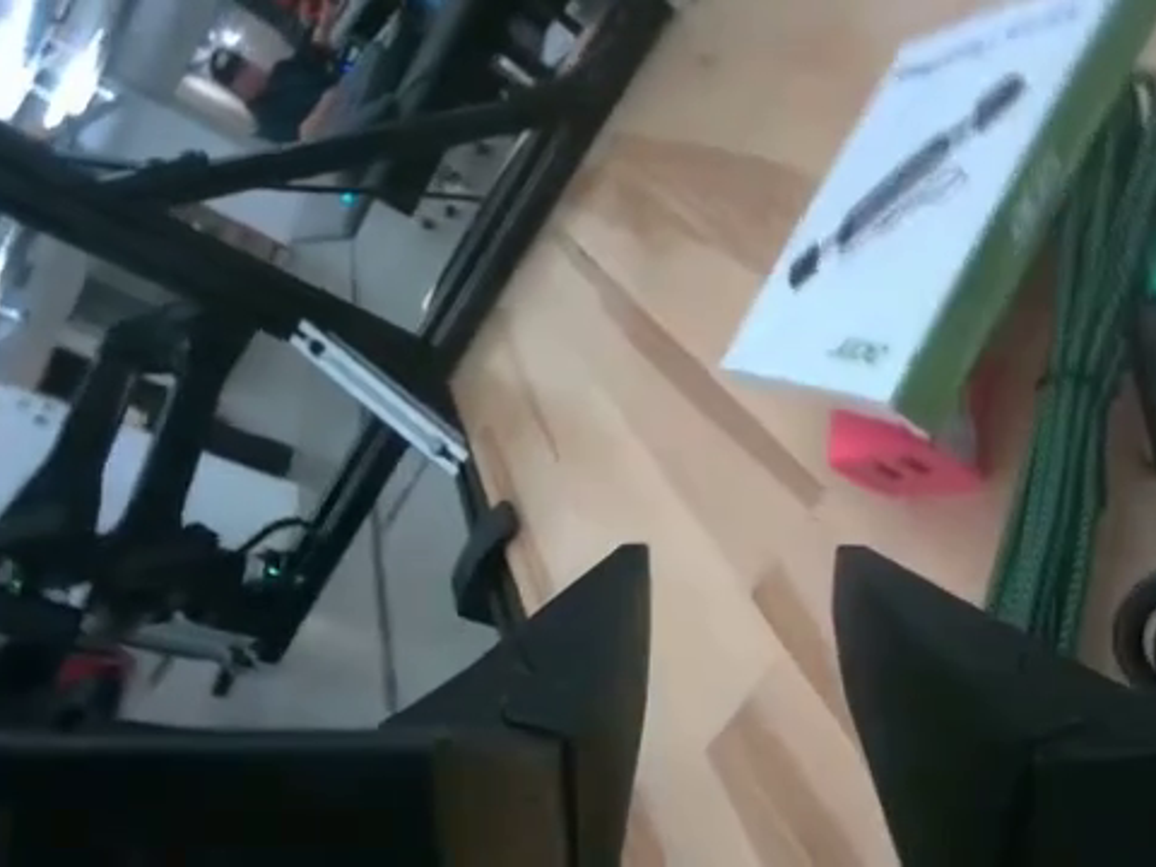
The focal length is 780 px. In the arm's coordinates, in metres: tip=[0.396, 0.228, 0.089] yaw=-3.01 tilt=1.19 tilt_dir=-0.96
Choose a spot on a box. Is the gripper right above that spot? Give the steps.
Box: pixel (945, 205)
Going straight down, the gripper lands at: (1089, 714)
Gap right in the picture ≈ 0.021 m (as if seen from straight overhead; perspective puts the point's pixel left of the landing spot)
Gap up in the picture ≈ 0.105 m
Picture right, in the arm's axes = (cos(yaw), sin(yaw)) = (cos(-3.01), sin(-3.01)) = (-0.991, -0.131)
Picture up, in the arm's axes = (-sin(yaw), cos(yaw)) = (0.131, -0.991)
Move = gap right * picture right + gap up * picture up = 0.021 * (-0.991, -0.131) + 0.105 * (0.131, -0.991) = (-0.007, -0.107) m
New position = tip + move = (0.396, 0.228) + (-0.007, -0.107) = (0.389, 0.121) m
Distance to move = sqrt((-0.007)^2 + (-0.107)^2) = 0.107 m
Lined up (within 0.02 m)? 0.107 >= 0.02, so no
